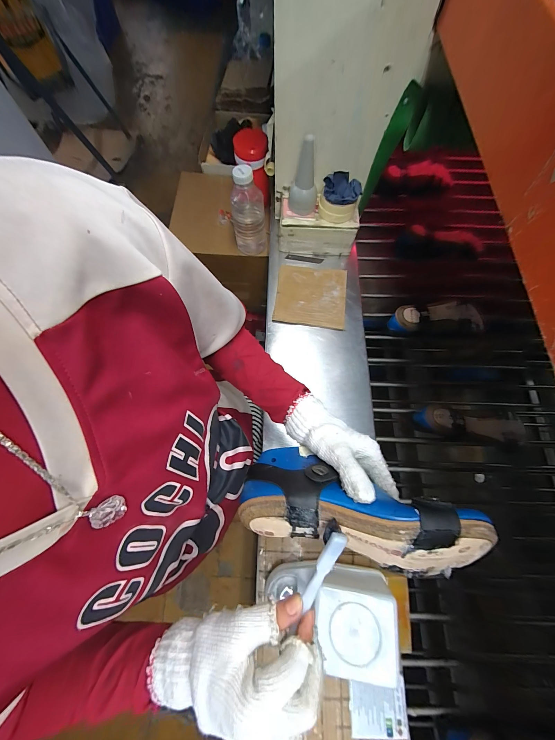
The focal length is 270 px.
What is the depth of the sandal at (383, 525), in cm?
26.1
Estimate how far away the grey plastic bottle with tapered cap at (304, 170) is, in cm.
61.0
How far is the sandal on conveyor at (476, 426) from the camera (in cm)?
58.5
